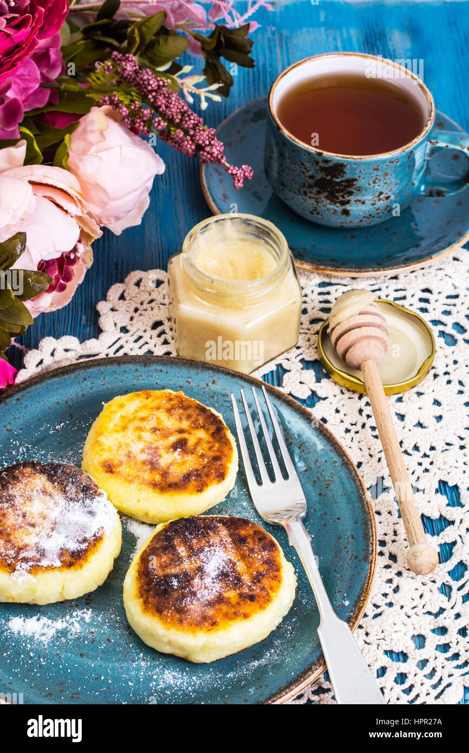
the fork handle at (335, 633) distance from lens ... 19 in.
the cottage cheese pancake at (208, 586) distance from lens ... 19 in.
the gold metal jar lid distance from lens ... 24 in.
